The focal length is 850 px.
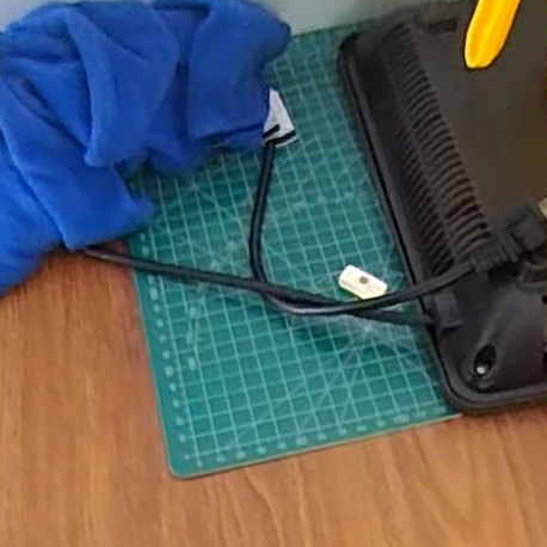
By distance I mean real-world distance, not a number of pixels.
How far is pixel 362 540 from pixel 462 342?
0.353 ft

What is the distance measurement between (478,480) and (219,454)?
0.12 meters

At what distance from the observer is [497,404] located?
407 mm

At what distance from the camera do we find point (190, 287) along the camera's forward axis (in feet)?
1.51

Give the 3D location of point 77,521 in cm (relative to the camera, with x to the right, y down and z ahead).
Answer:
(-9.2, 11.7, 39.2)

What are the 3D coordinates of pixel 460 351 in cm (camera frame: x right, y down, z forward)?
(9.1, 3.8, 41.1)

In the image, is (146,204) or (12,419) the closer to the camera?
(12,419)

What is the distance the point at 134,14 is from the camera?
482 millimetres

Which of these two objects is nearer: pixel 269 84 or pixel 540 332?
pixel 540 332

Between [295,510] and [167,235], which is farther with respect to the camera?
[167,235]

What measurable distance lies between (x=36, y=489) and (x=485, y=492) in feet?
0.70

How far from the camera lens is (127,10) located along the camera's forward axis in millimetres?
488

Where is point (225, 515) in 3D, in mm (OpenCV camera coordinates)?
(-23, 113, 387)

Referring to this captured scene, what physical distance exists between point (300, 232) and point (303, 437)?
130mm

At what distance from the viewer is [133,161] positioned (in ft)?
1.59

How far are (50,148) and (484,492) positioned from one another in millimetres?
278

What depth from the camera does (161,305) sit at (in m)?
0.46

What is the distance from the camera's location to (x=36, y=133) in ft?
1.48

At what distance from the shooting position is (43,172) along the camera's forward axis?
452 mm

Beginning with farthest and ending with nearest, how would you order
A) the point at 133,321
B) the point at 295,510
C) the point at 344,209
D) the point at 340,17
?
the point at 340,17
the point at 344,209
the point at 133,321
the point at 295,510

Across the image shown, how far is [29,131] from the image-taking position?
45.2 cm

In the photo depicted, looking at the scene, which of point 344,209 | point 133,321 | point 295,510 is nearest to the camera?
point 295,510

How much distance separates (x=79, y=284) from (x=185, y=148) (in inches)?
3.99
